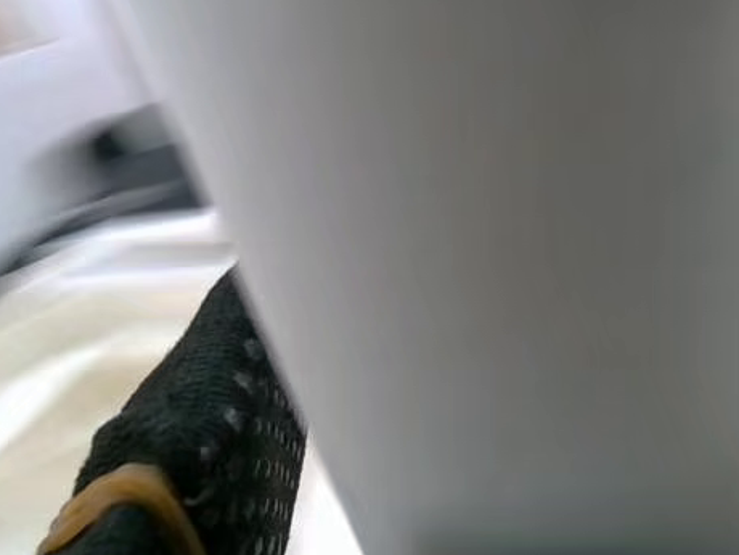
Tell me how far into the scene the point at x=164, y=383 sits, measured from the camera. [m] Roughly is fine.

Around 0.07 metres.

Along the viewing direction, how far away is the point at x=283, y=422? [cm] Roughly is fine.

That's 7 centimetres.

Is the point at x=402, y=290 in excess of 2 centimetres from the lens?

yes

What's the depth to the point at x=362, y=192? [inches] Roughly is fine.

That's 2 inches.

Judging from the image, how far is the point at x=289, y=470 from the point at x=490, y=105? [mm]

Somewhere around 45 millimetres.

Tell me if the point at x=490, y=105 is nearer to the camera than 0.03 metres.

no

